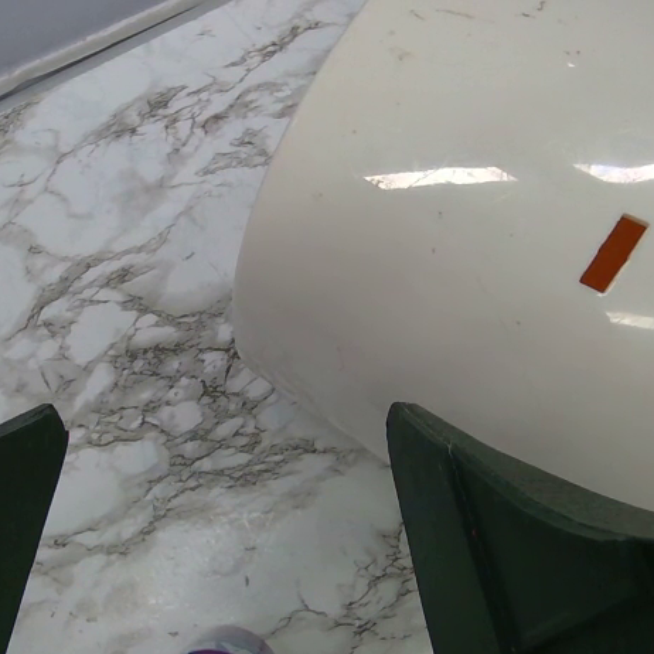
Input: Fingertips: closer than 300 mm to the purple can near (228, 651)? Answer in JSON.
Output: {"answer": true}
